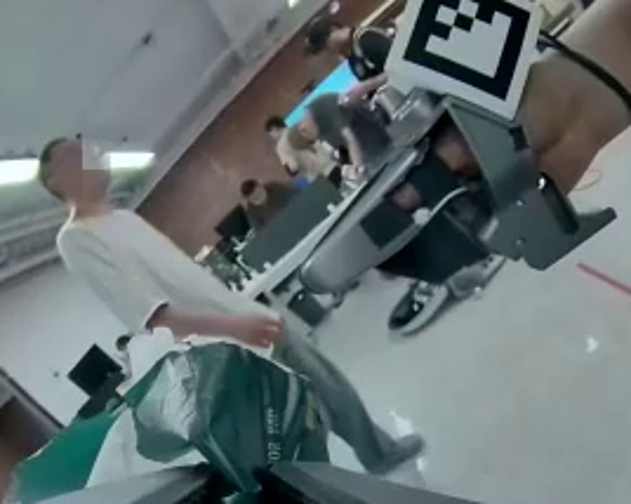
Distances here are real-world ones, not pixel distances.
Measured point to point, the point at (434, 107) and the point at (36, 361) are 4.42 metres apart.
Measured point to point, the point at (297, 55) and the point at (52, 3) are 3.73 metres apart.
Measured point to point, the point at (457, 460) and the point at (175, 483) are 1.45 metres apart.
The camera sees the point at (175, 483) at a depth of 0.07 metres.
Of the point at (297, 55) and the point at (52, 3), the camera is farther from the point at (297, 55).
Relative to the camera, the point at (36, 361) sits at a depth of 3.05 metres.
